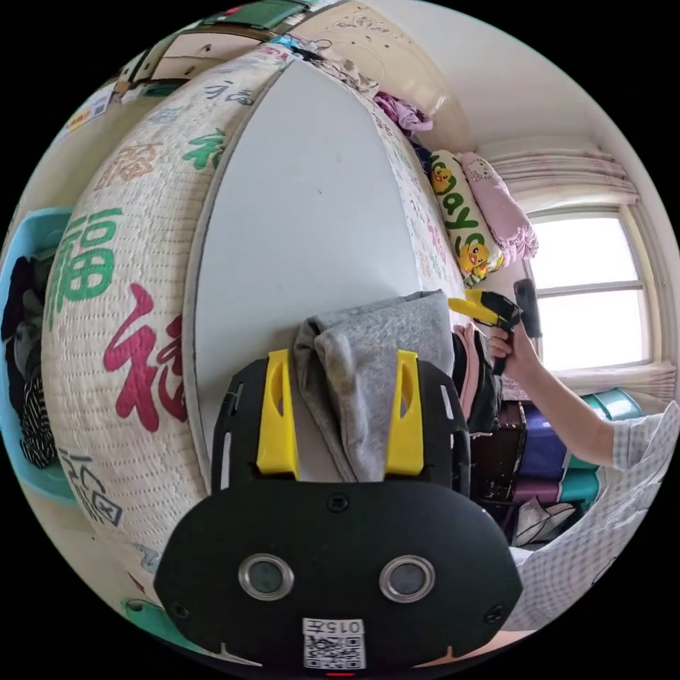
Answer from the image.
Depth to pixel x=320, y=450, please. Use centimeters.
Answer:
The camera sees pixel x=320, y=450 at a depth of 19.5 cm.
Pixel x=207, y=375 is less than 7 cm from camera, true?
Answer:
No.
I need the actual distance from pixel x=207, y=375 to pixel x=416, y=188, not the on-screen one. Use centimeters.
Answer:
Between pixel x=207, y=375 and pixel x=416, y=188, the distance is 107.2 cm.
How far off is pixel x=331, y=174 from whoever took this picture (centimeters)?
Answer:
The distance from the camera to pixel x=331, y=174 is 25.8 cm.
quick q: pixel x=224, y=273 farther from cam than pixel x=416, y=188?
Answer:
No.
